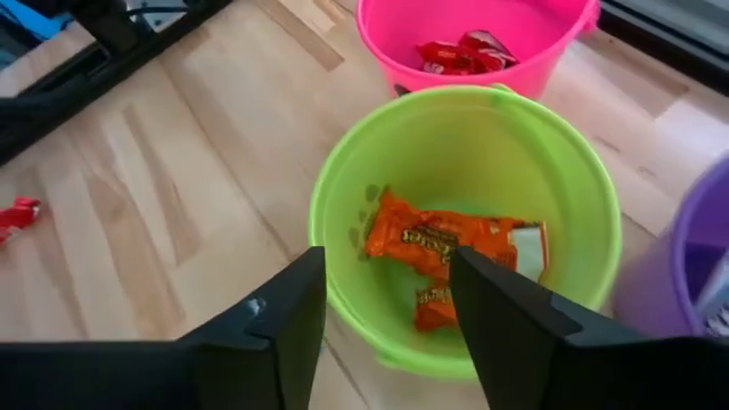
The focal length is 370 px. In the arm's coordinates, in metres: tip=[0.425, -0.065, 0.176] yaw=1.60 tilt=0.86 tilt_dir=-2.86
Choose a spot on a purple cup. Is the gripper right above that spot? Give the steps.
Purple cup: pixel (662, 279)
Where the gripper would land: (443, 333)
Error right in the image ≈ 0.100 m
Error up in the image ≈ 0.009 m
Image right, in the arm's axes = (cos(yaw), sin(yaw)) = (cos(1.60), sin(1.60)) = (-0.029, 1.000)
Image up, in the arm's axes = (-sin(yaw), cos(yaw)) = (-1.000, -0.029)
Move = error right · image right + error up · image up = 0.100 · (-0.029, 1.000) + 0.009 · (-1.000, -0.029) = (-0.012, 0.100) m
Goal = tip + move = (0.425, -0.065) + (-0.012, 0.100) = (0.413, 0.035) m
Distance to move = √((-0.012)² + 0.100²) = 0.101 m
Lined up (within 0.02 m)? 0.101 ≥ 0.02, so no
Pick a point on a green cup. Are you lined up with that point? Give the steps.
Green cup: pixel (472, 152)
Where the gripper would land: (443, 333)
Error right in the image ≈ 0.032 m
Error up in the image ≈ 0.106 m
Image right, in the arm's axes = (cos(yaw), sin(yaw)) = (cos(1.60), sin(1.60)) = (-0.029, 1.000)
Image up, in the arm's axes = (-sin(yaw), cos(yaw)) = (-1.000, -0.029)
Move = error right · image right + error up · image up = 0.032 · (-0.029, 1.000) + 0.106 · (-1.000, -0.029) = (-0.107, 0.029) m
Goal = tip + move = (0.425, -0.065) + (-0.107, 0.029) = (0.318, -0.036) m
Distance to move = √((-0.107)² + 0.029²) = 0.111 m
Lined up (within 0.02 m)? 0.111 ≥ 0.02, so no
